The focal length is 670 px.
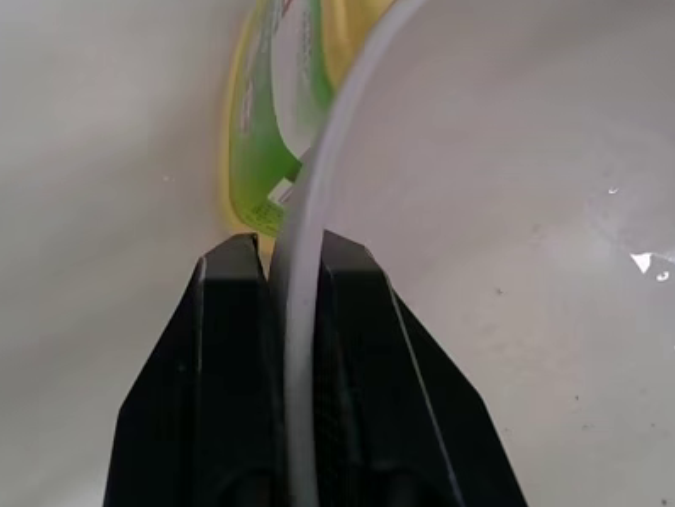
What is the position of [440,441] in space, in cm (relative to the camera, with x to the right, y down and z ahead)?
(0.9, 1.7, 6.5)

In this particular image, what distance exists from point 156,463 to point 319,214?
0.03 metres

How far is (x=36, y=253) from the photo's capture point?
240 mm

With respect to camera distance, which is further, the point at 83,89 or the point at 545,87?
the point at 83,89

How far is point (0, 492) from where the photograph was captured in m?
0.22

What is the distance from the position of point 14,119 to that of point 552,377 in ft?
0.70

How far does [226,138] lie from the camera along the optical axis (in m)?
0.28

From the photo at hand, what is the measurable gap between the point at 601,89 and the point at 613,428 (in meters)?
0.07

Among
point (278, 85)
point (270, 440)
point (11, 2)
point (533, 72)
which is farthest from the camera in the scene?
point (11, 2)

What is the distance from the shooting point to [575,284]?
0.480 ft

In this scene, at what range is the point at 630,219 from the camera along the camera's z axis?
0.486 feet

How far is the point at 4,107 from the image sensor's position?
248mm

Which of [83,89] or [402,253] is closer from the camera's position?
[402,253]

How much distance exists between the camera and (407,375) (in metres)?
0.07

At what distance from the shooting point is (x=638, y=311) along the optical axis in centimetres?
15.0

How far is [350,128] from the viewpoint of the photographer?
0.08 meters

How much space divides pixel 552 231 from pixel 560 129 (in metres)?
0.02

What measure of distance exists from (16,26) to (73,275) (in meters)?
0.11

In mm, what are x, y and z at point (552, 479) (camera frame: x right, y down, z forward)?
(41, 43, 140)

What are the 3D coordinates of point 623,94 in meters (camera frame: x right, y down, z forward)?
(0.054, -0.031, 0.132)

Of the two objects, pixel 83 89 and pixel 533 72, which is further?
pixel 83 89

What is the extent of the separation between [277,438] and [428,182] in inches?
2.90

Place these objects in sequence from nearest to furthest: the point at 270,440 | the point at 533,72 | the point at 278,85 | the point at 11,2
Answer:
the point at 270,440 < the point at 533,72 < the point at 278,85 < the point at 11,2
